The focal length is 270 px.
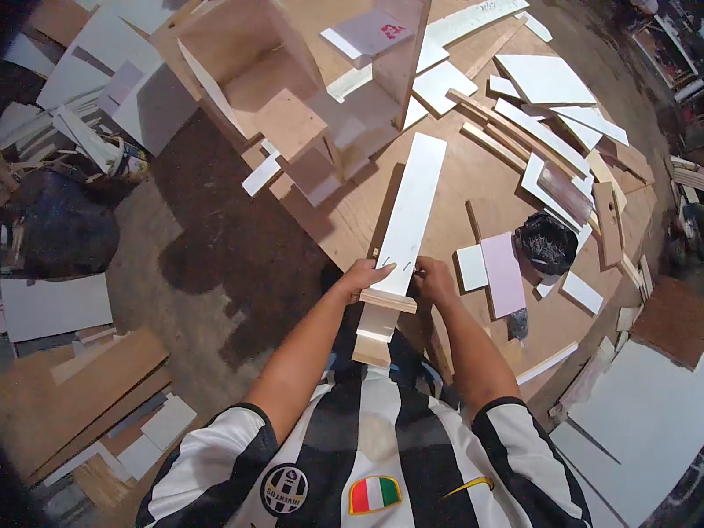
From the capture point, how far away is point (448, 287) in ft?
1.86

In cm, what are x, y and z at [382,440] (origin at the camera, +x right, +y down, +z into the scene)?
(3.8, 24.4, 31.4)

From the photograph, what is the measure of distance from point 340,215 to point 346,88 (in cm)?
36.8

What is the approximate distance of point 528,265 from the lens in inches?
25.17

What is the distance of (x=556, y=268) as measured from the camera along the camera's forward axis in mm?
620

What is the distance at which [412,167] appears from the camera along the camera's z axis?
0.59 metres

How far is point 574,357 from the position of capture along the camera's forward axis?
134.4 cm

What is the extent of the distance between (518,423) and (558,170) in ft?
2.37

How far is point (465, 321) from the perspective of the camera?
483mm

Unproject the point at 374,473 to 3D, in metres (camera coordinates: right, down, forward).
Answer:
(0.021, 0.244, 0.244)

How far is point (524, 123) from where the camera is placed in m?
0.61

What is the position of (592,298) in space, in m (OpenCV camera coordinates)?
(0.772, 0.121, 0.611)

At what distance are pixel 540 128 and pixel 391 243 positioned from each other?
2.002 feet

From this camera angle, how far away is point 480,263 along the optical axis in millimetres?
658

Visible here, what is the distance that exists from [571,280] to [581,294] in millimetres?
70

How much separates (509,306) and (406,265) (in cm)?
33.8

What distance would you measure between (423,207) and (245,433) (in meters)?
0.55

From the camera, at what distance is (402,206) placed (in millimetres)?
599
